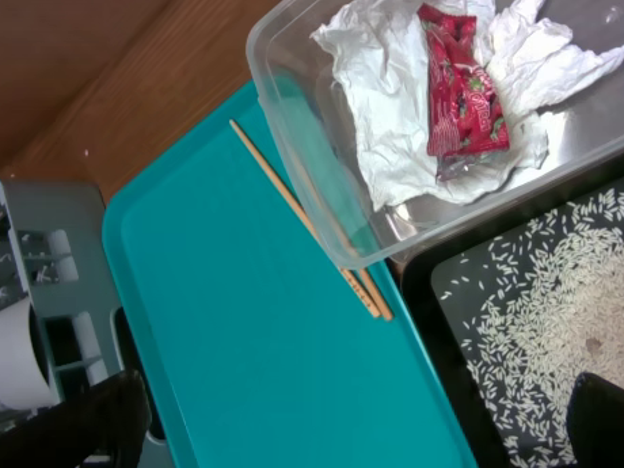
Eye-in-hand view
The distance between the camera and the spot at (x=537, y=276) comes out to 11.8 inches.
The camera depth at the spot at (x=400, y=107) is 13.5 inches.
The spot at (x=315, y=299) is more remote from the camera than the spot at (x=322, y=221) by 4.5 inches.
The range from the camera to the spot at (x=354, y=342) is 14.7 inches.
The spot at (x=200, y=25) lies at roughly 18.8 inches from the camera.
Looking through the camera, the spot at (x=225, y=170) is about 17.8 inches away.
